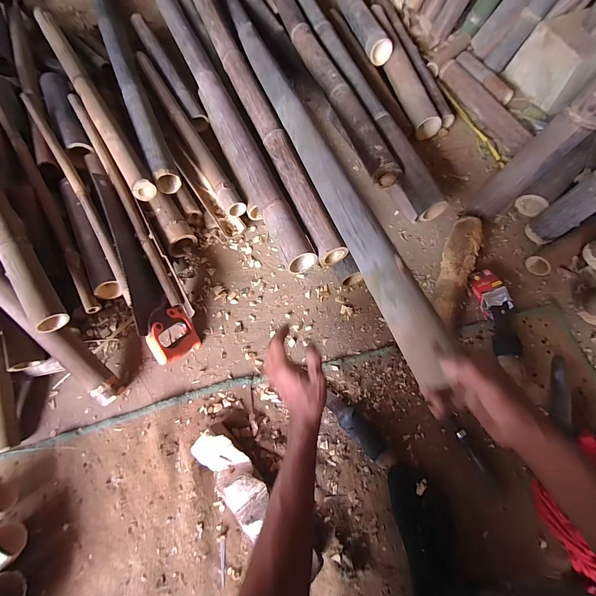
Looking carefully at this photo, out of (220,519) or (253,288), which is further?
(253,288)

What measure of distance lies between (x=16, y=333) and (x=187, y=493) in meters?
0.461

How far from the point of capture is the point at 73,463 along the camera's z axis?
0.597m

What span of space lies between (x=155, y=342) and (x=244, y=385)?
0.204 meters

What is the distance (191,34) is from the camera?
938 mm

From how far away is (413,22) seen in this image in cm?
109.8

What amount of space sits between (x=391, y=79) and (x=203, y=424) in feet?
3.702

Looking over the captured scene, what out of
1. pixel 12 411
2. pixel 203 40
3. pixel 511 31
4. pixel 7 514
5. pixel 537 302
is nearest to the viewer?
pixel 7 514

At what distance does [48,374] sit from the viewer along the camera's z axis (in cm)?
64.7

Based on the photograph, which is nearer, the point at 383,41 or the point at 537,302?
the point at 537,302

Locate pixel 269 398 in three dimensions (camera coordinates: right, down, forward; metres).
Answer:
(-0.061, 0.215, 0.637)

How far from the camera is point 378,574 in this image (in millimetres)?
520

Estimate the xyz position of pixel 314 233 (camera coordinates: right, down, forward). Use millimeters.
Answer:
(35, -141, 648)

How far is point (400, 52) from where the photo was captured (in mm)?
937

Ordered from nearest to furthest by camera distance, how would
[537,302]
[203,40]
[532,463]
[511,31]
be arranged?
[532,463]
[537,302]
[511,31]
[203,40]

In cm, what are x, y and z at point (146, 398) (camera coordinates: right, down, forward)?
(-33.2, 22.0, 64.9)

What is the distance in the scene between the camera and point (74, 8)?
119.5 centimetres

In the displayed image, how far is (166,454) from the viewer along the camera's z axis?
1.956ft

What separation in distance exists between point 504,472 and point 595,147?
2.608 feet

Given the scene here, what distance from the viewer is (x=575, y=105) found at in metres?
0.543

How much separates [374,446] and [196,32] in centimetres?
134.4

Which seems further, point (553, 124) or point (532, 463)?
point (553, 124)

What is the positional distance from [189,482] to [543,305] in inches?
33.65
